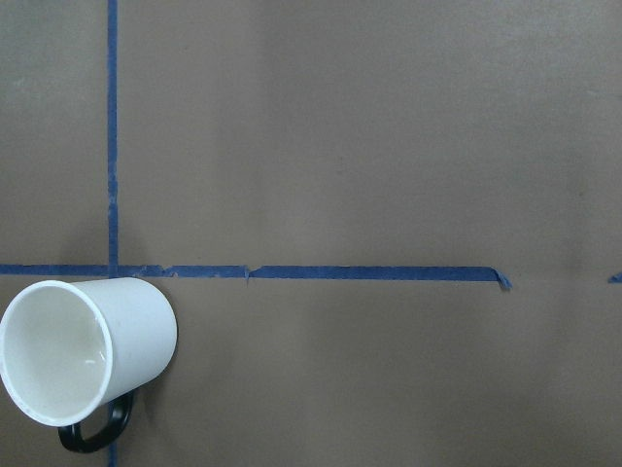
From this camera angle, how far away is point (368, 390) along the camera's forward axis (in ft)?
1.054

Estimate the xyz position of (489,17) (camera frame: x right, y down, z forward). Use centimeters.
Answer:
(12.0, -14.6, 30.5)

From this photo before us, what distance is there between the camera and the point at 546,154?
293mm

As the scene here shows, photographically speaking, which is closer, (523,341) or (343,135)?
(523,341)

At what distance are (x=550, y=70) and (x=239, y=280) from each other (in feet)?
0.863

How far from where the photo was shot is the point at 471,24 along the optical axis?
307 millimetres

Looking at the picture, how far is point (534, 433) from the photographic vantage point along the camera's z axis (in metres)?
0.291

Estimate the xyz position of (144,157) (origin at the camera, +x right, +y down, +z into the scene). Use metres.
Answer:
(-0.141, -0.063, 0.378)

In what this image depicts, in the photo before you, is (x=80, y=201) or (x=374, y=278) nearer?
(x=374, y=278)

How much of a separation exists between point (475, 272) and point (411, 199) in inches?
2.58

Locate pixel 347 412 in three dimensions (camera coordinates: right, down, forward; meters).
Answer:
(0.025, 0.130, 0.325)

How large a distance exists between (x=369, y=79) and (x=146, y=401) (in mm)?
311

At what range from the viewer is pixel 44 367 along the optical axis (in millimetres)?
324

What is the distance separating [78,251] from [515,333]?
35.6 centimetres

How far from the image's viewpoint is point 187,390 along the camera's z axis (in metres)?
0.361

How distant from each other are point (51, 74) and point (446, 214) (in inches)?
14.45

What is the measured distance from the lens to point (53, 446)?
1.298 ft

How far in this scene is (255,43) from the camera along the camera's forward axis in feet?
1.155

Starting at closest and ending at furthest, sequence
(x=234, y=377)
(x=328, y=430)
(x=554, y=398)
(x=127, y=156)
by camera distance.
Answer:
(x=554, y=398) < (x=328, y=430) < (x=234, y=377) < (x=127, y=156)

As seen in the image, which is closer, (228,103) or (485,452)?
(485,452)

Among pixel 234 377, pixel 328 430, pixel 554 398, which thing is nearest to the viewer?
pixel 554 398

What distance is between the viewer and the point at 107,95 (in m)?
0.389

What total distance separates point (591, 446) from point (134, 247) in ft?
1.183
